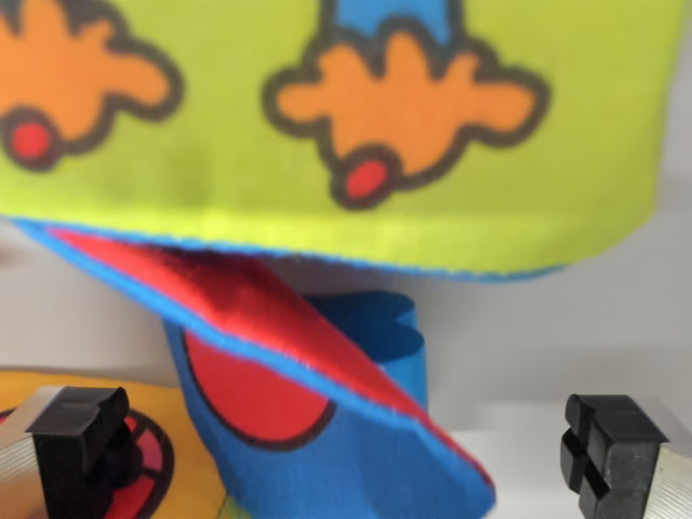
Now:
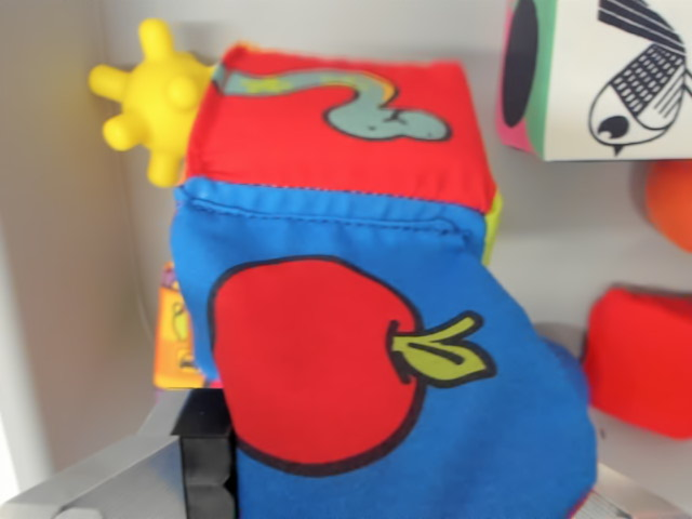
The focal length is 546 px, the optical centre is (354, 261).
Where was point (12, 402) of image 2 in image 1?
out of view
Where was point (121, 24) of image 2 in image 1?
out of view
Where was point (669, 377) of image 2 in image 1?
out of view
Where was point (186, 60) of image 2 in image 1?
out of view
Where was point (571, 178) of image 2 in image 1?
out of view
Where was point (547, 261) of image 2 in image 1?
out of view
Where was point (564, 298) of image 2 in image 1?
out of view
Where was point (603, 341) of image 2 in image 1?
out of view
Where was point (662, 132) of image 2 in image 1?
out of view
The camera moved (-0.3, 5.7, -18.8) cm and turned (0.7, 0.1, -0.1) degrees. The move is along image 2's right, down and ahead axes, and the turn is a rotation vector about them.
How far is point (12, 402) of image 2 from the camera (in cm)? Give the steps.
Match in image 1: out of view, so can't triangulate
Depth ≈ 23.6 cm
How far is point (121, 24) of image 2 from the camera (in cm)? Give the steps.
Match in image 1: out of view, so can't triangulate
Depth ≈ 28.8 cm
